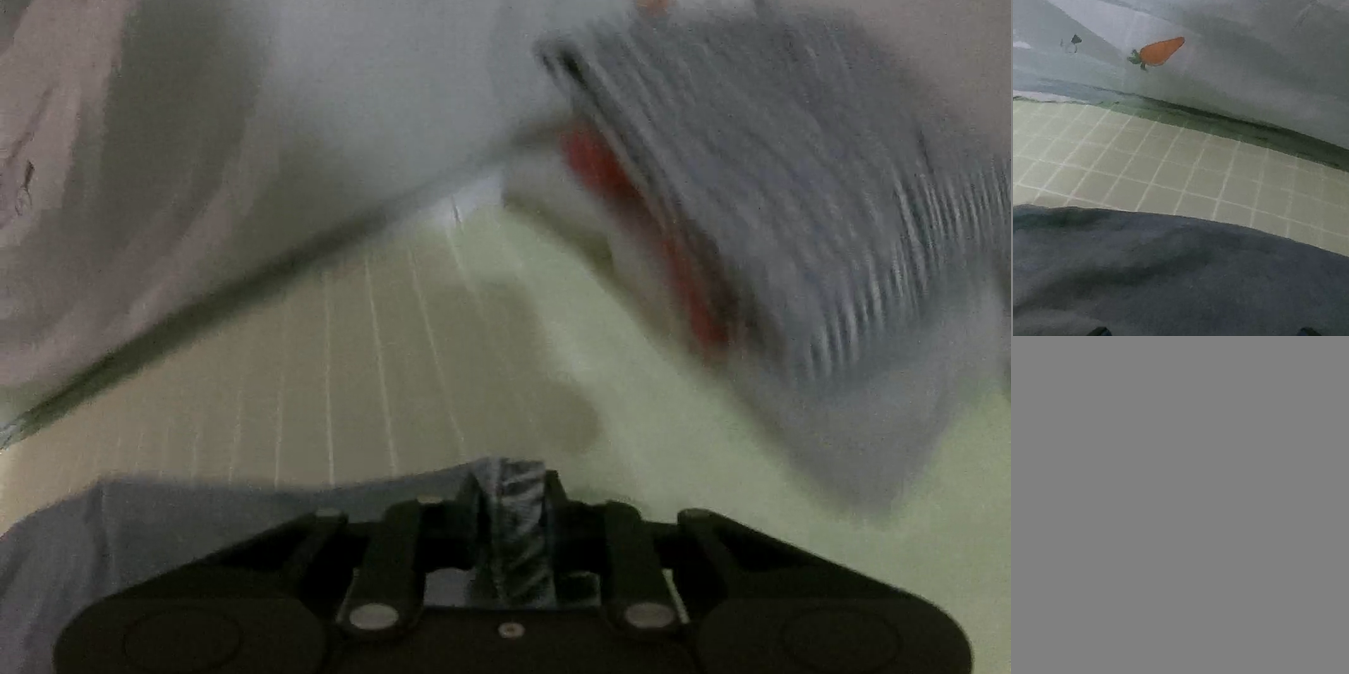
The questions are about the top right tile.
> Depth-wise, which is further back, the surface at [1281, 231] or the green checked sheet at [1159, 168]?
The green checked sheet at [1159, 168] is the farther one.
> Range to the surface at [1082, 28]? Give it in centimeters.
Somewhere near 39.9 cm.
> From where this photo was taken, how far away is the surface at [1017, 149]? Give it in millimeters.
I'd estimate 414 mm.
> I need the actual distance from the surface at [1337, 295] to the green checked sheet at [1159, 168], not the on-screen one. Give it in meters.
approx 0.235 m
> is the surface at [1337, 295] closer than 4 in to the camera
No
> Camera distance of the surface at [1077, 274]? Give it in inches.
Maybe 10.4 in.
